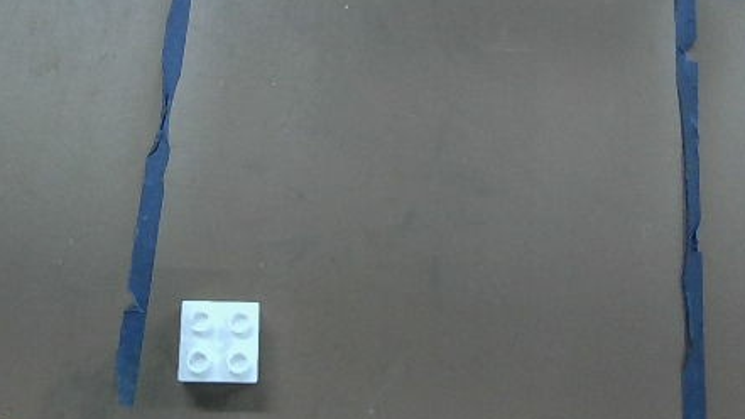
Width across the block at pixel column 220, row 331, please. 0.031 m
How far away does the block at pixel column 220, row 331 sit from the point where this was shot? 0.314 m
